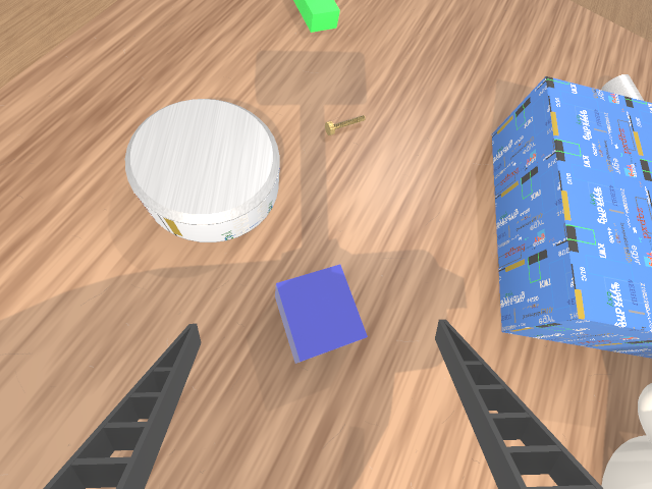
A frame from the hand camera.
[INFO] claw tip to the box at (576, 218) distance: 6.0 inches
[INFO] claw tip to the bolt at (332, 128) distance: 6.1 inches
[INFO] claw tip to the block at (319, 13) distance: 10.1 inches
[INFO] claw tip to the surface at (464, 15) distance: 13.5 inches
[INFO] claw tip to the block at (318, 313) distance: 0.9 inches
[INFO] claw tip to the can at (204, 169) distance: 4.3 inches
